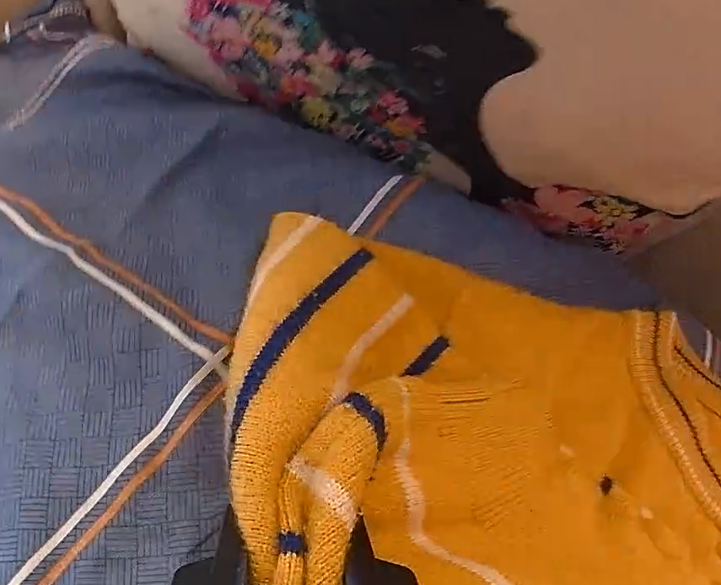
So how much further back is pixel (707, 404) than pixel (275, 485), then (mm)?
The depth gap between pixel (275, 485) and the farther pixel (707, 404) is 87 mm.
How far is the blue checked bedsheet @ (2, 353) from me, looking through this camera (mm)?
Looking through the camera, the blue checked bedsheet @ (2, 353) is about 172 mm away.
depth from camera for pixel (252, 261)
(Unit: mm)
The distance from the camera to pixel (252, 261) is 210 mm.
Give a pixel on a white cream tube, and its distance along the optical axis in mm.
I can't spot any white cream tube.
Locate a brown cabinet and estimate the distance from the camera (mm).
I don't see any brown cabinet in this image.
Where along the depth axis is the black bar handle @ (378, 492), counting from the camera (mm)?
The camera can't see the black bar handle from here.
